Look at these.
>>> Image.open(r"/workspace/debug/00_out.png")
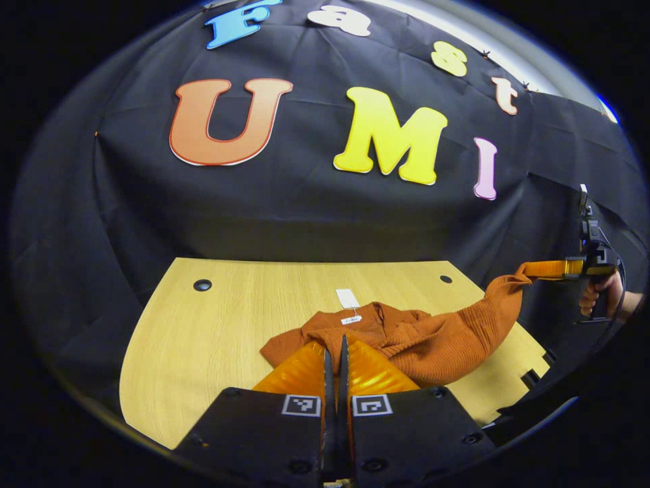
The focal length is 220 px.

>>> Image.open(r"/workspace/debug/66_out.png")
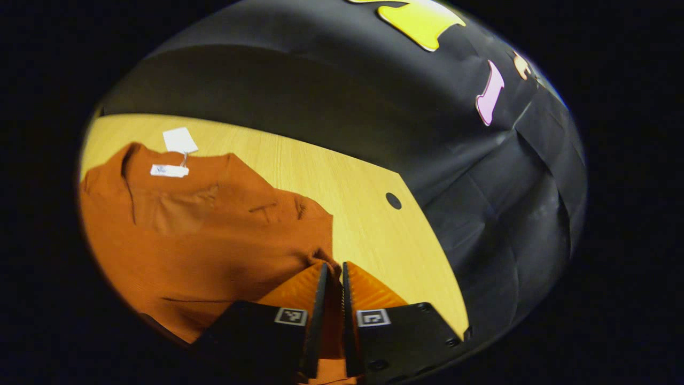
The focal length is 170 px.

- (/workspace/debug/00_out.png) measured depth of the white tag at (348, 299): 21.0 inches
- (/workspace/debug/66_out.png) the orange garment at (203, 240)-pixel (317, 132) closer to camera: the orange garment at (203, 240)
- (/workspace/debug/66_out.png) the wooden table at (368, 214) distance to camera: 11.0 inches
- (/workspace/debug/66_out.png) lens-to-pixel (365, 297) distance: 3.3 inches
